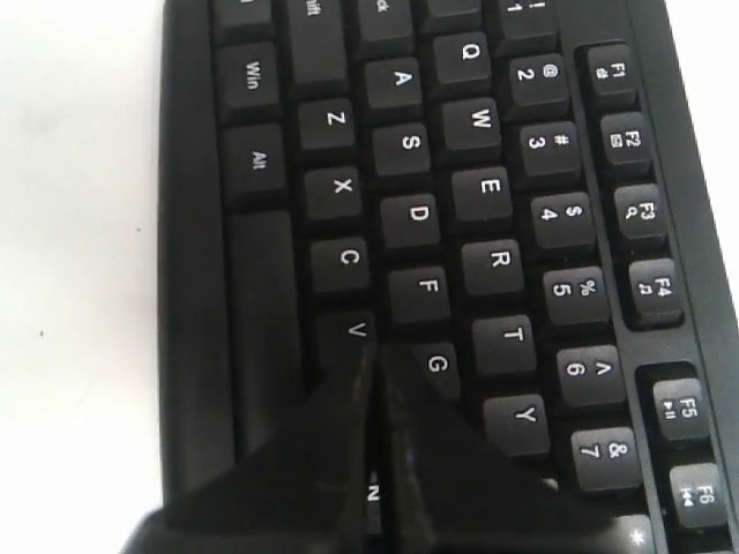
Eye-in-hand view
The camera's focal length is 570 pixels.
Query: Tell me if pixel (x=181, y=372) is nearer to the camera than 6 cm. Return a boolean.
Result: false
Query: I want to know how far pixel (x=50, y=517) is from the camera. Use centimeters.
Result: From the lens, pixel (x=50, y=517) is about 15.4 cm away.
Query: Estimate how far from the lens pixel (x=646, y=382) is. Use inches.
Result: The distance from the camera to pixel (x=646, y=382) is 5.4 in.
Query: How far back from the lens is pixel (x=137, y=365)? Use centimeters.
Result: The estimated depth of pixel (x=137, y=365) from the camera is 16.0 cm.
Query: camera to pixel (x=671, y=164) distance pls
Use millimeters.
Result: In camera coordinates, pixel (x=671, y=164) has a depth of 148 mm.
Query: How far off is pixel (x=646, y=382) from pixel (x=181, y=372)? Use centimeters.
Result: The direct distance between pixel (x=181, y=372) and pixel (x=646, y=382) works out to 11.4 cm.
